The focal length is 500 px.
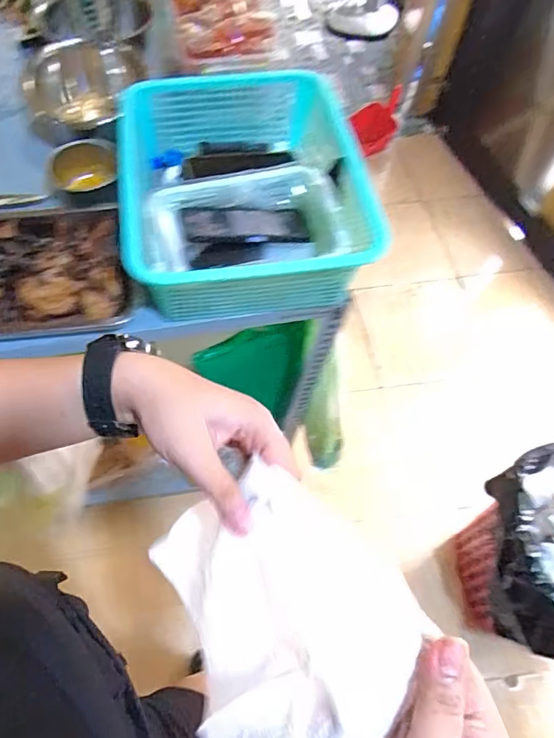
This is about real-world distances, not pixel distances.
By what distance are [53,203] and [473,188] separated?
202.9 cm

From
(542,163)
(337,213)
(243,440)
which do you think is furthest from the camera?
(542,163)

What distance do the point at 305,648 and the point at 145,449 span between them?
0.93m

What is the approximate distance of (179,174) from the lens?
730 mm

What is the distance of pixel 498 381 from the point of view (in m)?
1.68

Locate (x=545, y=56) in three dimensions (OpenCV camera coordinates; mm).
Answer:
(877, -1047, 1865)

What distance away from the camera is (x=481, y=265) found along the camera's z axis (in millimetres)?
2050

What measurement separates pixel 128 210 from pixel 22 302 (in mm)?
185

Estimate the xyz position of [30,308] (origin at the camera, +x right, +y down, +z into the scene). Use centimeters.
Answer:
(-32.5, -7.7, 61.5)

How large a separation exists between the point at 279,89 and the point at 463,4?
2.08 metres

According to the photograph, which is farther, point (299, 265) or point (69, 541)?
point (69, 541)

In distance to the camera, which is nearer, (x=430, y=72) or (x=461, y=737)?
(x=461, y=737)

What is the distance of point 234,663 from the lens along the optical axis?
32.8 centimetres

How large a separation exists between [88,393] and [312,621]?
0.653 feet

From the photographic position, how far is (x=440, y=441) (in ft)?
5.11

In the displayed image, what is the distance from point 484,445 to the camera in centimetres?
156.5

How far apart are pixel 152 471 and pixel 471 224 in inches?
68.36

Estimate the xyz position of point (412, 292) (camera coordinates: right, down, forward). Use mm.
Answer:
(462, -265, 1883)

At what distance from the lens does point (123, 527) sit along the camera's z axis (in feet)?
4.26

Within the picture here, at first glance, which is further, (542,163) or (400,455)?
(542,163)

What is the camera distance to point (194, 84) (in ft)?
2.39

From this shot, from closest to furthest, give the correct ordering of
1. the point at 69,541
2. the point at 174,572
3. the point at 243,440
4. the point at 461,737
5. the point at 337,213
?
the point at 461,737 < the point at 243,440 < the point at 174,572 < the point at 337,213 < the point at 69,541

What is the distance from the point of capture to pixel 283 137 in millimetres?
783
